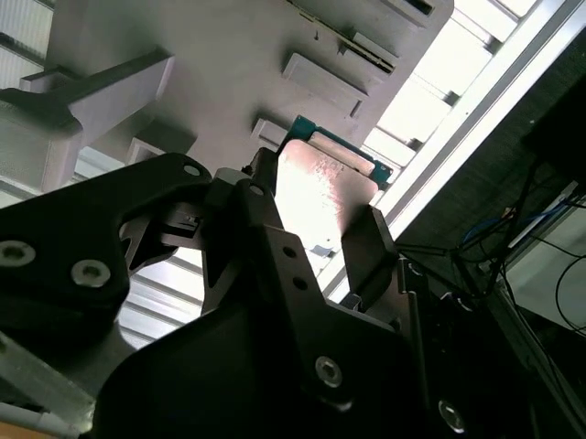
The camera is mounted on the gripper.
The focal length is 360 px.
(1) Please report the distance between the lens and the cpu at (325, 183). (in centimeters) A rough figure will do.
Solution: 15 cm.
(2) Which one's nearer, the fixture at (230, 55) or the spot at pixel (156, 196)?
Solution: The spot at pixel (156, 196).
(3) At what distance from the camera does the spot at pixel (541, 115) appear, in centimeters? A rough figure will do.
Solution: 108 cm.
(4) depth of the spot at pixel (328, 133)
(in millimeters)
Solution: 141 mm.
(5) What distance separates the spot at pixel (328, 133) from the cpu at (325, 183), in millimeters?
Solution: 21 mm.
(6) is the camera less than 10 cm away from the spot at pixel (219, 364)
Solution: Yes.
